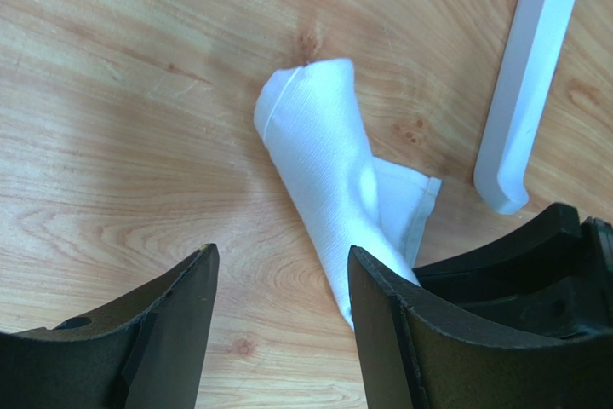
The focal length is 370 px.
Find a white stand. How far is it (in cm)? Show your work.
Location: (547, 27)
Edges: (493, 96), (543, 108)
Size in the image = √((543 − 493)² + (108 − 96)²) = 51 px
Physical size ≈ 3.4 cm
Distance from the camera = focal length × physical size / size in the image = 370 × 3.4 / 51 = 24.7 cm
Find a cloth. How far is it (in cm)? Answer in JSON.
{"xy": [363, 199], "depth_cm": 18.9}
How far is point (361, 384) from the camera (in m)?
0.273
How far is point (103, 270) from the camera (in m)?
0.174
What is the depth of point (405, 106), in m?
0.226
